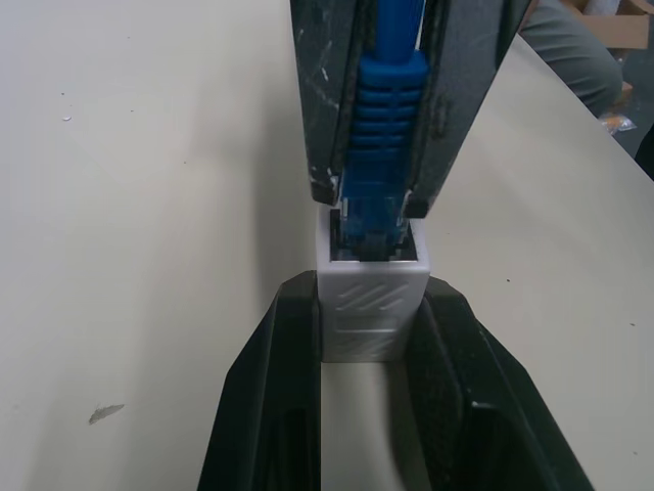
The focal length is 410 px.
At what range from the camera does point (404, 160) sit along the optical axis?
6.3cm

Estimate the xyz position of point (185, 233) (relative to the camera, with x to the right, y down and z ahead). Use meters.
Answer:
(-0.042, -0.004, 0.119)

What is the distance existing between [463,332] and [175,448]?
0.063 m

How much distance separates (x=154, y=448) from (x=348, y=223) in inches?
2.43

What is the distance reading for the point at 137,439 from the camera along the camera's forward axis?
84 mm

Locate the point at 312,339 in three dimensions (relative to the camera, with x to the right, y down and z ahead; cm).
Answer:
(-0.2, 1.5, 6.8)

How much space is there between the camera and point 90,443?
83 millimetres

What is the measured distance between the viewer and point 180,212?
0.409ft

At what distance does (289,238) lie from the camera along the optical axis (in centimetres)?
11.8

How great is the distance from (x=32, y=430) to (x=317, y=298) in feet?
0.223

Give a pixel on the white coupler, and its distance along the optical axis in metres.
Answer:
(370,308), 0.079 metres

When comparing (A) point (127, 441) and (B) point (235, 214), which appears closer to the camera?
(A) point (127, 441)

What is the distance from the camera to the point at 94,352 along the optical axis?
9.6cm

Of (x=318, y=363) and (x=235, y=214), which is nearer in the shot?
(x=318, y=363)

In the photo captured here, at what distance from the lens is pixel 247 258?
0.113 metres

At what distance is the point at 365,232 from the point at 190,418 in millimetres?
55

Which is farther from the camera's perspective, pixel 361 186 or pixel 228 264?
pixel 228 264

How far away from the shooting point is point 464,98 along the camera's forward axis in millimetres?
57
